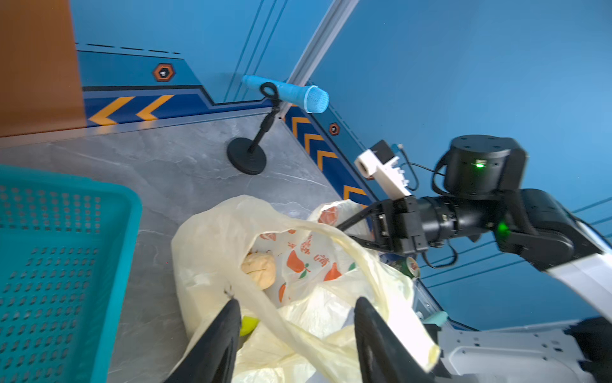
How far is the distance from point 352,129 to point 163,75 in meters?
0.572

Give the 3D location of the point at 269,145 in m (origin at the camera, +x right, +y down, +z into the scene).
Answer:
(-0.102, -0.133, 0.707)

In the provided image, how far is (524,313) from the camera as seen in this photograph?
640 millimetres

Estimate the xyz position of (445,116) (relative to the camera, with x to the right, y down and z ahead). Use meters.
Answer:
(0.409, -0.190, 0.602)

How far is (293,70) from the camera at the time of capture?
0.770 metres

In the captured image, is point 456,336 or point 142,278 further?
point 456,336

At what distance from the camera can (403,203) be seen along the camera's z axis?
0.276 m

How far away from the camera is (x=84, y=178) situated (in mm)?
282

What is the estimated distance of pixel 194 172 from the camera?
50.1cm

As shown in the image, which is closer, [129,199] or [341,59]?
[129,199]

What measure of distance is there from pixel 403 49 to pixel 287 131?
42.9 centimetres

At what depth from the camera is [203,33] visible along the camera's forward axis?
447 mm

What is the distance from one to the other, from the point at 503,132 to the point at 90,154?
92.2cm

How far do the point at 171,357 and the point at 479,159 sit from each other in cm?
49.1

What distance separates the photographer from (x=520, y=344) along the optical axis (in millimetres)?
375

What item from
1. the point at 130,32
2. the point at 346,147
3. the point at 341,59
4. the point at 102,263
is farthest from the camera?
the point at 346,147

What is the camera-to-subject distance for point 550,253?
0.785 feet

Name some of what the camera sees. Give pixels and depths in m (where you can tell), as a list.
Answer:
- black stand (247,156): 0.603 m
- bag (212,238)
- cream pear (259,270): 0.387 m
- teal perforated basket (66,248): 0.315 m
- green pear (248,325)
